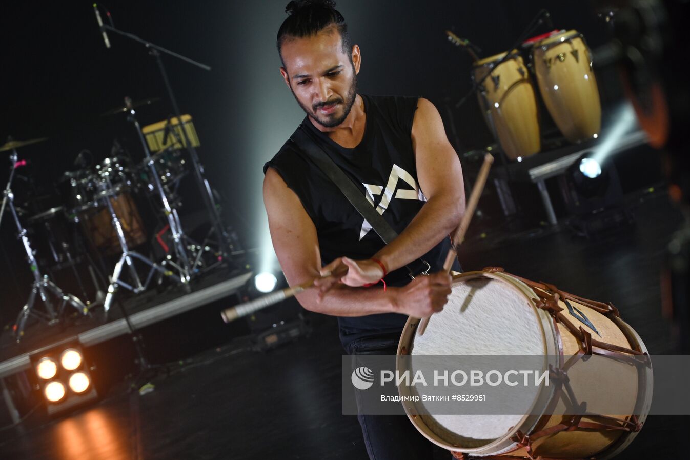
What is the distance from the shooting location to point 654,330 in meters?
3.40

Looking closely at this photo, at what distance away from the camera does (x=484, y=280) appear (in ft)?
6.14

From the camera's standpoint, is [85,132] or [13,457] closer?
[13,457]

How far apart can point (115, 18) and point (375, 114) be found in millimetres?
7076

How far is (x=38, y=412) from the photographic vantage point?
5.89 meters

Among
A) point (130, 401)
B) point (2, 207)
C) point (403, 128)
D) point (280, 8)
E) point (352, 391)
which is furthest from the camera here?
point (280, 8)

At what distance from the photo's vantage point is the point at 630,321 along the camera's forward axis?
11.8 feet

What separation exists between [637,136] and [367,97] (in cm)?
469

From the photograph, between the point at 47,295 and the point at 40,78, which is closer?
the point at 47,295

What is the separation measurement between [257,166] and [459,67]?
2.92 m

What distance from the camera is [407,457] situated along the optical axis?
6.32 feet

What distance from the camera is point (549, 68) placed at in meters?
6.61

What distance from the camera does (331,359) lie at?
16.0 ft

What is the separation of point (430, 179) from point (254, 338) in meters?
3.86

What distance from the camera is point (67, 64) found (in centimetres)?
822

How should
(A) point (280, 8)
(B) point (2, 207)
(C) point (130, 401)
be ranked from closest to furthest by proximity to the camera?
(C) point (130, 401), (B) point (2, 207), (A) point (280, 8)

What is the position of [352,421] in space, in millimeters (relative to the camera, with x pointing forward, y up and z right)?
(3692, -1081, 42)

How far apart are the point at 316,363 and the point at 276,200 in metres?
3.01

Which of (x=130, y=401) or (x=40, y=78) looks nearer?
(x=130, y=401)

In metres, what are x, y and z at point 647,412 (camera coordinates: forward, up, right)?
(2.04, -0.57, 0.94)

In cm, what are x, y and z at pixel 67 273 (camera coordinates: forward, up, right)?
(766, -51, -326)

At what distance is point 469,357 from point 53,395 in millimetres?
4715

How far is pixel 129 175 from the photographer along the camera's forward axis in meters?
7.08
